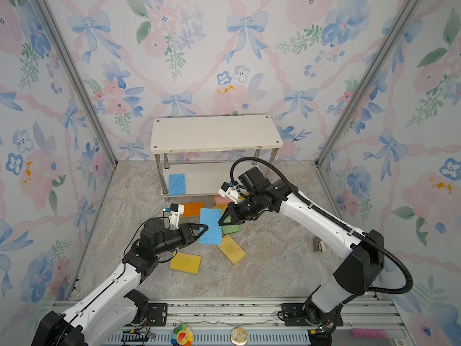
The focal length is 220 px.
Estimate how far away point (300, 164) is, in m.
1.226
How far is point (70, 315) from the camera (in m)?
0.434
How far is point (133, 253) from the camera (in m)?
0.616
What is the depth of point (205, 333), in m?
0.724
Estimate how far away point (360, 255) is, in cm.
42.7
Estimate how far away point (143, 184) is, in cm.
113.2
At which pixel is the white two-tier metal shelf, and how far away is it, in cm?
(234, 131), 85.6 cm
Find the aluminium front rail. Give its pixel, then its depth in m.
(212, 320), 0.748 m
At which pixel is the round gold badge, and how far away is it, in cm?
(239, 336), 71.2 cm
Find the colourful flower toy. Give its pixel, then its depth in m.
(182, 335), 0.703 m
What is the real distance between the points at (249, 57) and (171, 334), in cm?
104.6
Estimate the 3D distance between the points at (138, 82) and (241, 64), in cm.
43.8
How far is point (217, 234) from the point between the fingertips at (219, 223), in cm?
4.0
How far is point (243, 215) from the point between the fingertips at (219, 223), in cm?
10.8
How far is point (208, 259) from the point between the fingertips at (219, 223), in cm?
22.1
